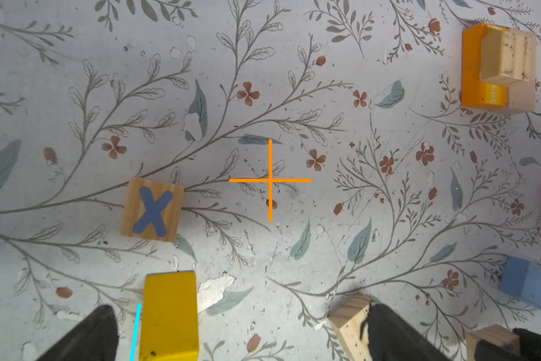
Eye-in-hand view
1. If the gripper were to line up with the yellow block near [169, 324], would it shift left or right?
To line up with the yellow block near [169, 324], the gripper must shift left.
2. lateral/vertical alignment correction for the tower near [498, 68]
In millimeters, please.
Lining up the fingers on the tower near [498, 68] means moving them 182 mm to the right and 62 mm up.
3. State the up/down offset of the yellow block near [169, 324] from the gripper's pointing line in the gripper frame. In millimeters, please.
In the gripper's frame, the yellow block near [169, 324] sits relative to its pointing line, up or down, at 47 mm down.
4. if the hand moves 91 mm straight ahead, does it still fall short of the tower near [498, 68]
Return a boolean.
true
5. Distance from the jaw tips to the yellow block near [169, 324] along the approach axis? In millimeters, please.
Looking down the gripper's axis, the fingertips are behind the yellow block near [169, 324] by 33 mm.
